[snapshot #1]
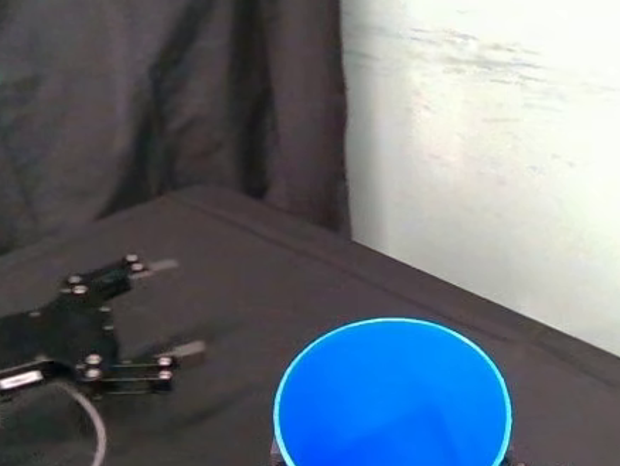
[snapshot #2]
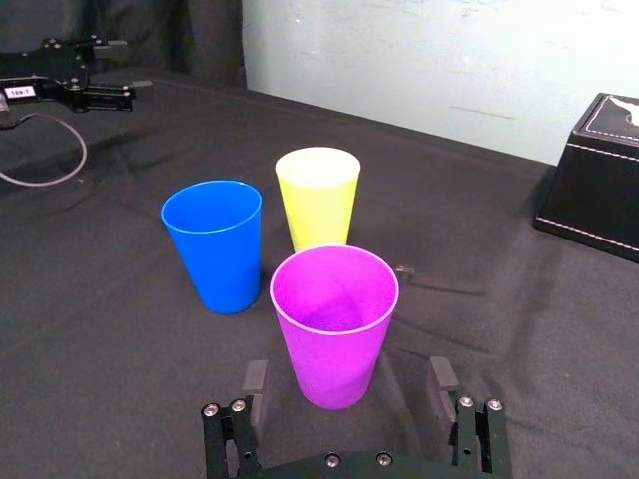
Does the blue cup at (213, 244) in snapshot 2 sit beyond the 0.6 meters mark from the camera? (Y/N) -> N
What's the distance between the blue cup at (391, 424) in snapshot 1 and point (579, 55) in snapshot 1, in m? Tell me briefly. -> Best guess: 0.61 meters.
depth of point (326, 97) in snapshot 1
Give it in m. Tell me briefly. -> 0.83 meters.
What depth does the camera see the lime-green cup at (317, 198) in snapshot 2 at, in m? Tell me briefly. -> I'd estimate 0.28 meters.
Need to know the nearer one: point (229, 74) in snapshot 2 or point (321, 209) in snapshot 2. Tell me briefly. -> I'd say point (321, 209) in snapshot 2.
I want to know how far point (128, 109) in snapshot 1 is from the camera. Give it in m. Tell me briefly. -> It's 0.78 meters away.
